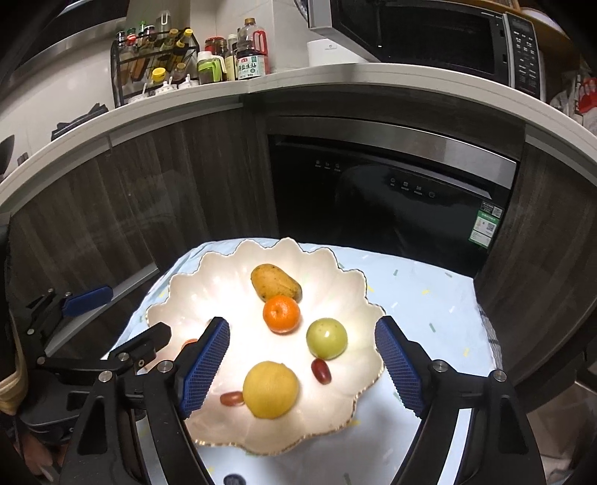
The estimated depth of the green fruit located at column 326, row 337 from the camera is 23.6cm.
From the viewpoint of this photo, pixel column 261, row 122 is 54.6cm away.
Straight-line distance, the green fruit located at column 326, row 337 to the yellow citrus located at column 270, row 389: 8.3cm.
The camera is separated from the yellow citrus located at column 270, row 389 by 18.4cm.
Seen from the camera, pixel column 296, row 181 lies at a depth of 58.9cm.
The z-distance from the camera to pixel column 191, row 389 is 6.9cm.
Pixel column 247, row 303 sits 32.6cm from the camera.
Between pixel column 485, row 234 and pixel column 149, row 347, the one that lies farther from the camera is pixel column 485, row 234.
